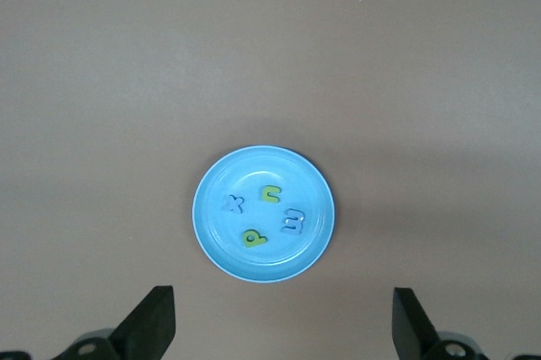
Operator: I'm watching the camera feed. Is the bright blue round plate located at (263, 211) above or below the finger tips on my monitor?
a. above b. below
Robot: a
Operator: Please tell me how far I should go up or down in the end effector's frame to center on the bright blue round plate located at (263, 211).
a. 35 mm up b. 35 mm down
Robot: b
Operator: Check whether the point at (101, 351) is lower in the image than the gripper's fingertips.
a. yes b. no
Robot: a
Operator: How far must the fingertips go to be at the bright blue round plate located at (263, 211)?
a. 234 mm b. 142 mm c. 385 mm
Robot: c
